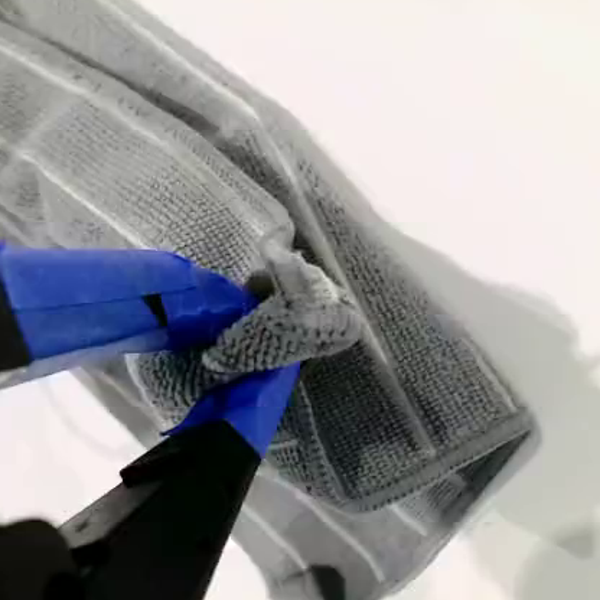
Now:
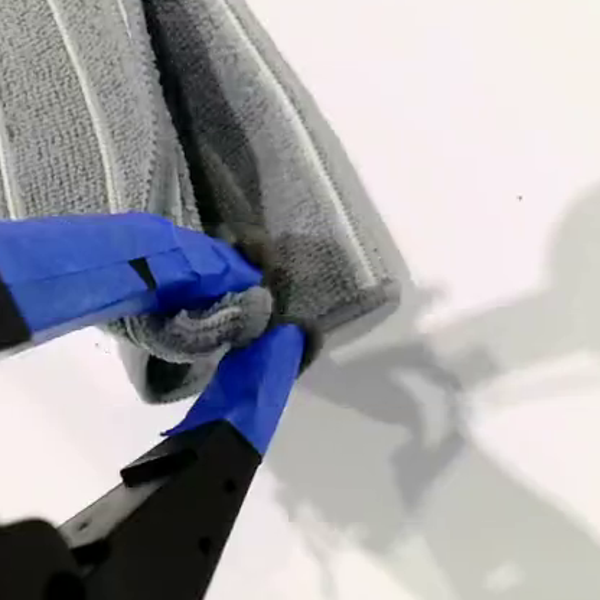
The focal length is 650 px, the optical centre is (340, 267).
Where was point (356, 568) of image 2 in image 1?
out of view
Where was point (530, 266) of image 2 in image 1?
[518, 540]
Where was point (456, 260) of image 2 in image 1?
[463, 541]
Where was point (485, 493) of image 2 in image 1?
out of view
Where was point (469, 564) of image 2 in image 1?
out of view
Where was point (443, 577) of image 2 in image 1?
out of view
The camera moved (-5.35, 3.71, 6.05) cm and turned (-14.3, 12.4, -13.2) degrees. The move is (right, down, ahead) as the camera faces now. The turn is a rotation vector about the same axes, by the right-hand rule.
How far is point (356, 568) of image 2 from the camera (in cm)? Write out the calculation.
Match in image 1: out of view, so can't triangulate
Estimated depth ~ 20.4 cm
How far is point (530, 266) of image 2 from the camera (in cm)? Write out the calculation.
Match in image 1: (518, 540)
Lens distortion: small
With the camera's turn undone = (518, 540) rotated by (14.3, -12.4, 13.2) degrees = (324, 375)
Parallax in x = 324 - 530 = -206 px
Pixels from centre = 324 - 340 = -16 px
Depth = (focal length * move right - pixels from centre * move ahead) / parallax = (650 * (-5.35) - (-16) * 6.05) / (-206) = (-3477.5 - (-96.8)) / (-206) = -3380.7 / (-206) = 16.4 cm
